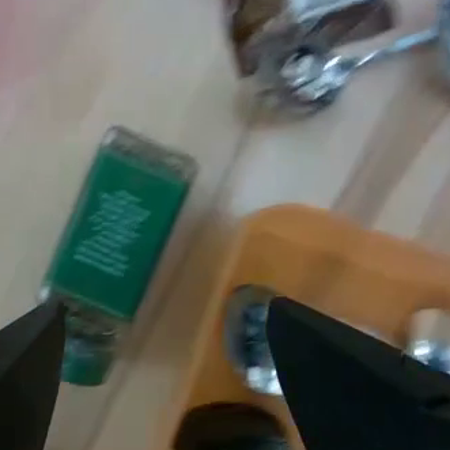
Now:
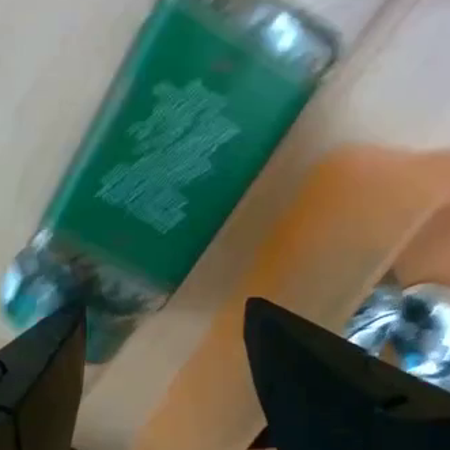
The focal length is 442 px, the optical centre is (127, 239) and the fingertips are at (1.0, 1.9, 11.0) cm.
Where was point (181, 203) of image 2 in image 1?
[124, 258]
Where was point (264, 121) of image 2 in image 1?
[164, 207]
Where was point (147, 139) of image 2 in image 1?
[99, 222]
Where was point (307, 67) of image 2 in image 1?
[182, 176]
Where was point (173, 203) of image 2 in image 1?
[119, 259]
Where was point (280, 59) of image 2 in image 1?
[167, 174]
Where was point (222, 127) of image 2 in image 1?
[140, 212]
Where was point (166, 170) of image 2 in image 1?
[111, 239]
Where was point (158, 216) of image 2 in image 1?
[111, 268]
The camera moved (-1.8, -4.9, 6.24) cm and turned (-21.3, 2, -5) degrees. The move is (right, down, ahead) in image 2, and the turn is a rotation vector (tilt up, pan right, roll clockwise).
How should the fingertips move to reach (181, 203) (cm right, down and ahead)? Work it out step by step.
Match in image 1: (124, 258)
Lens distortion: small
Without the rotation = (124, 258) rotated by (21.3, -2, 5) degrees = (114, 87)
Shift in y = 87 - 203 = -116 px
Pixels from centre = 87 - 239 = -152 px
Depth = (focal length × move down - pixels from centre × move ahead) / shift = (442 × (-4.9) - (-152) × 6.24) / (-116) = (-2165.8 - (-948.48)) / (-116) = -1217.32 / (-116) = 10.5 cm
Right of the camera = (x - centre x) × depth / focal length = (181 - 127) × 10.5 / 442 = 1.3 cm
Down from the camera = (y - centre y) × depth / focal length = (203 - 239) × 10.5 / 442 = -0.9 cm
Offset = (right, down, depth) - fingertips = (1.3, -0.9, 10.5) - (1.0, 1.9, 11.0) = (0.3, -2.8, -0.5) cm
Is that point where the fingertips would close? no
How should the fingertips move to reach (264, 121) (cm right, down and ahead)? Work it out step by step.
Match in image 1: (164, 207)
Lens distortion: small
Without the rotation = (164, 207) rotated by (21.3, -2, 5) degrees = (162, 32)
Shift in x = 162 - 264 = -102 px
Pixels from centre = 162 - 127 = 35 px
Depth = (focal length × move right - pixels from centre × move ahead) / shift = (442 × (-1.8) - 35 × 6.24) / (-102) = (-795.6 - 218.4) / (-102) = -1014 / (-102) = 9.9 cm
Right of the camera = (x - centre x) × depth / focal length = (264 - 127) × 9.9 / 442 = 3.1 cm
Down from the camera = (y - centre y) × depth / focal length = (121 - 239) × 9.9 / 442 = -2.6 cm
Offset = (right, down, depth) - fingertips = (3.1, -2.6, 9.9) - (1.0, 1.9, 11.0) = (2.1, -4.5, -1.1) cm
Is that point where the fingertips would close? no
